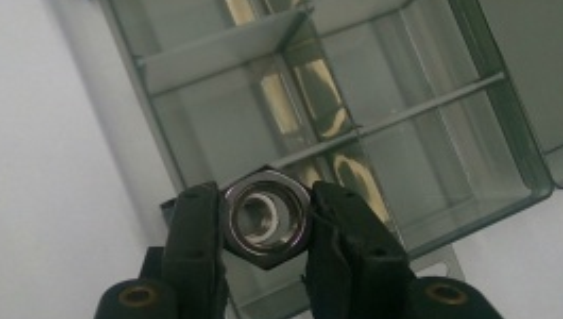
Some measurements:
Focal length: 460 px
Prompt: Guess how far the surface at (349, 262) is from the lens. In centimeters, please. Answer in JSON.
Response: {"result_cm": 7.8}

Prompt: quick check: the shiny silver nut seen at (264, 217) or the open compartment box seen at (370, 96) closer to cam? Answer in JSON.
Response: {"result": "shiny silver nut"}

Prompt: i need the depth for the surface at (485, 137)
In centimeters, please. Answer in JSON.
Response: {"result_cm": 22.4}

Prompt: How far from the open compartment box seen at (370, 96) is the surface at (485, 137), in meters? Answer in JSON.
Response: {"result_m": 0.057}

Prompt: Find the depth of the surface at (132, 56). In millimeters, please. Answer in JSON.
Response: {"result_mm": 149}

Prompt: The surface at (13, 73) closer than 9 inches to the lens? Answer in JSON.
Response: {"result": true}

